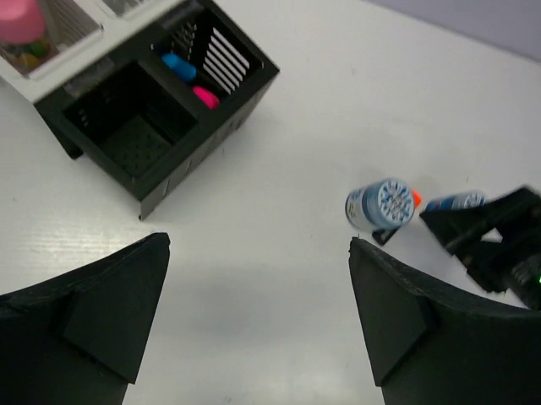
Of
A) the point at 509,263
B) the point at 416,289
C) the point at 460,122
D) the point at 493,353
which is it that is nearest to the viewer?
the point at 493,353

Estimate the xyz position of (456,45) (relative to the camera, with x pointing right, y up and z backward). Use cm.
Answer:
(36.2, 31.2, -63.7)

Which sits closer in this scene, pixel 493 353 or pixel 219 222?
pixel 493 353

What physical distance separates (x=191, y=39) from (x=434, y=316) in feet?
1.138

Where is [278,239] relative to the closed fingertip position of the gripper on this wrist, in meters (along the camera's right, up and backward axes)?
(0.017, -0.028, -0.288)

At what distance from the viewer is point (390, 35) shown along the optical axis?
577 mm

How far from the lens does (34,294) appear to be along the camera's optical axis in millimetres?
78

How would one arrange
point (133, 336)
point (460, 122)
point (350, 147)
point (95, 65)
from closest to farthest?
point (133, 336)
point (95, 65)
point (350, 147)
point (460, 122)

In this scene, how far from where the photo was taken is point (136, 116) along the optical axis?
377 millimetres

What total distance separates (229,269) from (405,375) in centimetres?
33.4

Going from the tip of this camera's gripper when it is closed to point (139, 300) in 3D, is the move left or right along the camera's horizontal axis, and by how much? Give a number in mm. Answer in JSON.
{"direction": "left", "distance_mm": 40}

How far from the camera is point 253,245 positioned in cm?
42.3

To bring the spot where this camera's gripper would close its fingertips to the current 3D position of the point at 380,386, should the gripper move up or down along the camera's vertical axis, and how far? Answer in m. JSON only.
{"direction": "down", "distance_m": 0.041}

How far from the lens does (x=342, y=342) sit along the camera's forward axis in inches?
17.49

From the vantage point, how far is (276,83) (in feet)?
1.567

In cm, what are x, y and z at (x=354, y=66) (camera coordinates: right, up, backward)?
(13.6, 22.6, -53.5)

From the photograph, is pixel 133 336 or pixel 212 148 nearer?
pixel 133 336

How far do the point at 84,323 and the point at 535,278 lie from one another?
37.3 cm

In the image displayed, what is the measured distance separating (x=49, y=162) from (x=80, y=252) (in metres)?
0.105

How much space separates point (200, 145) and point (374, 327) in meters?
0.221

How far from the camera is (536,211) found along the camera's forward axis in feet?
1.049

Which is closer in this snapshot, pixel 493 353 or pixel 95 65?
pixel 493 353

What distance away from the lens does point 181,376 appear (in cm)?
36.8

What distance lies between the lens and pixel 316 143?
0.484m

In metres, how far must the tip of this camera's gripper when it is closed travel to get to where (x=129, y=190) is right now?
0.155

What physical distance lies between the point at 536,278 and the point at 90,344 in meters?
0.370

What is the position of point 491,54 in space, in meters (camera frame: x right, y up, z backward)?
(0.452, 0.310, -0.672)
